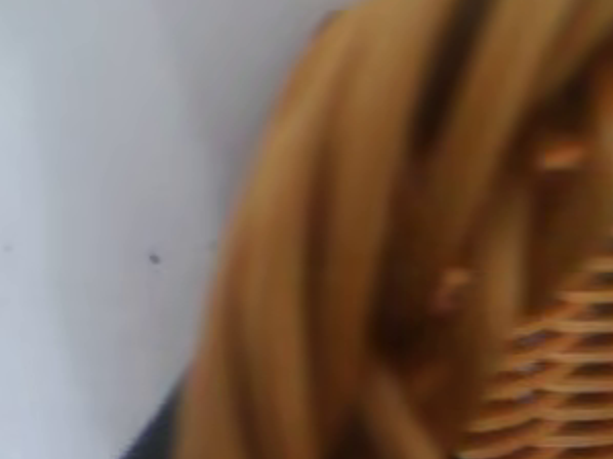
Camera distance of the spot at pixel 370,386 in inches?
Answer: about 3.5 inches
What's the camera's distance to the spot at pixel 365,382 in inches?
Answer: about 3.5 inches
How far away from the viewer does the spot at pixel 11,255 sit in inches?
Answer: about 6.5 inches
What is the distance between the camera and the spot at pixel 525,378 in inches?
Answer: about 6.7 inches
Tell me the distance from the viewpoint to the spot at pixel 156,349. (in inches)
Answer: about 7.2 inches
